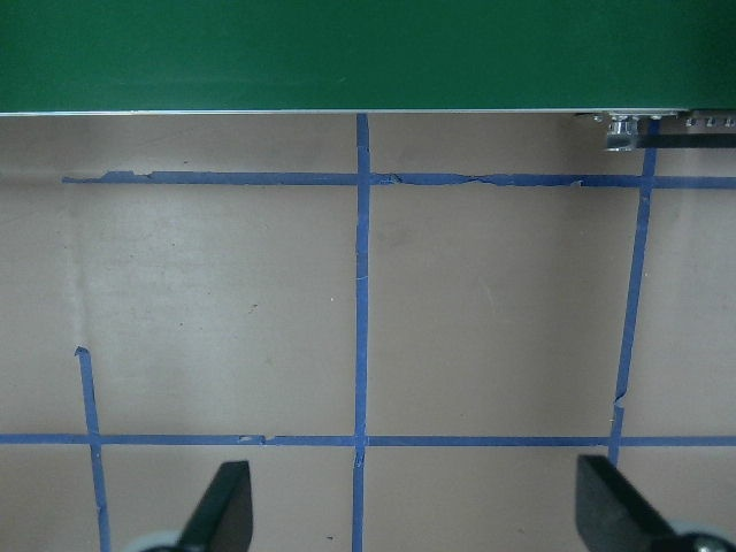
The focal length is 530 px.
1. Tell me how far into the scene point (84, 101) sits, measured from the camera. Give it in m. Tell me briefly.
Approximately 0.362 meters.
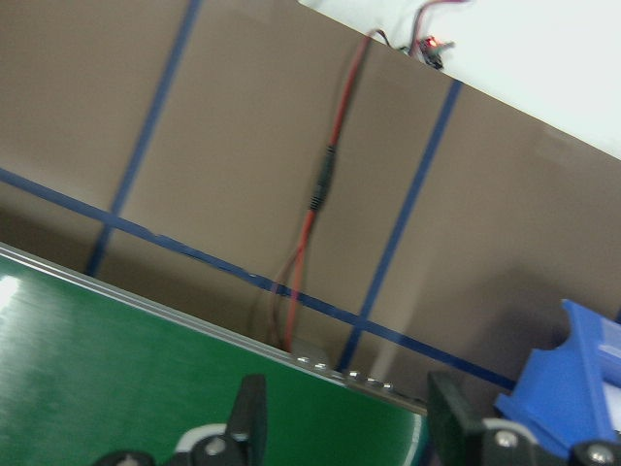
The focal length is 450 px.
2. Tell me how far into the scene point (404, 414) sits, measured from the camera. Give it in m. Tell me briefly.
Approximately 0.354 meters.
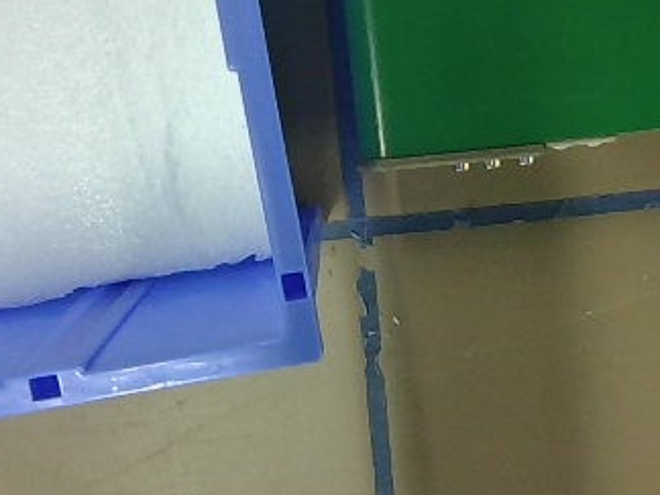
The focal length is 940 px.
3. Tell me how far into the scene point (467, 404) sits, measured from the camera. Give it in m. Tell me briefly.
Approximately 0.504 meters.
